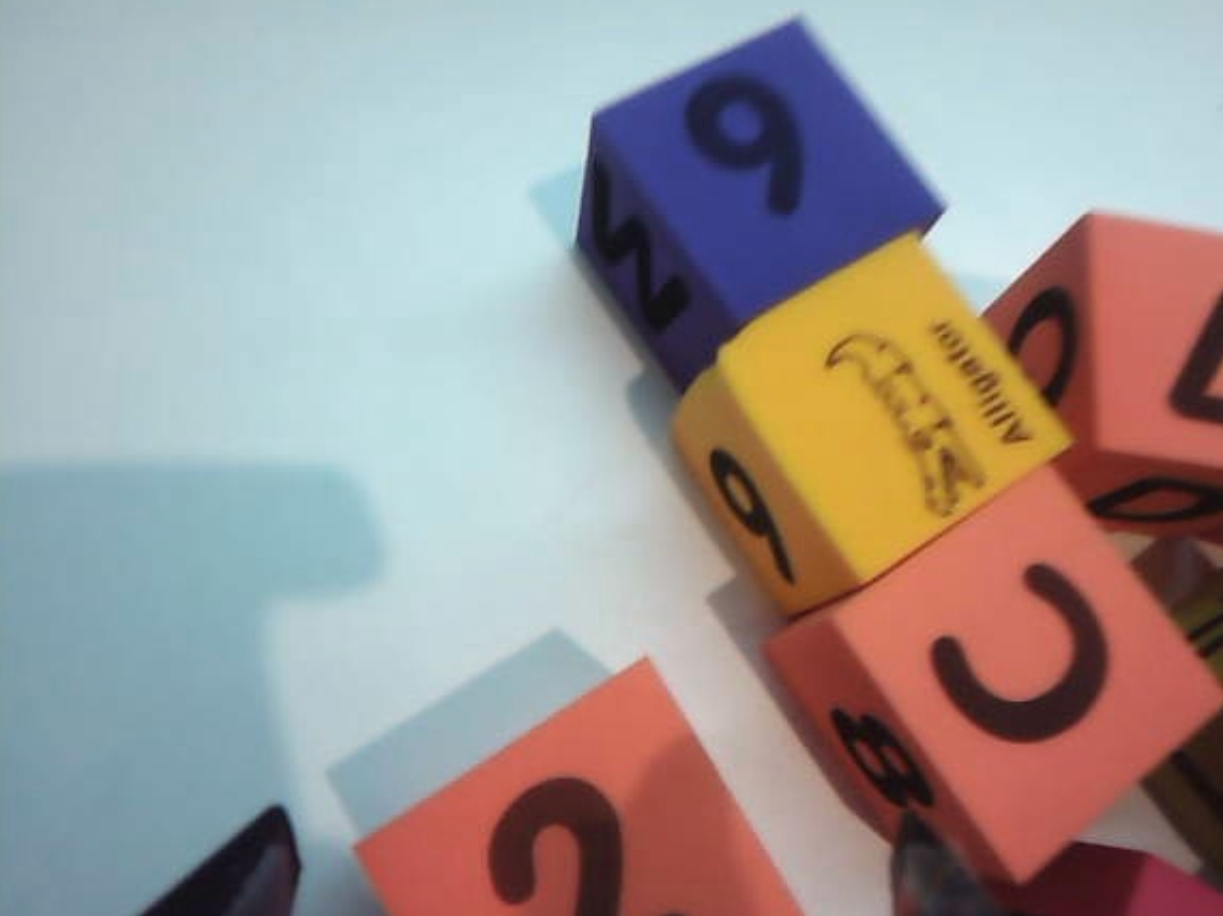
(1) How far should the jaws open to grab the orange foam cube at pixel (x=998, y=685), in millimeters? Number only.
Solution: 68
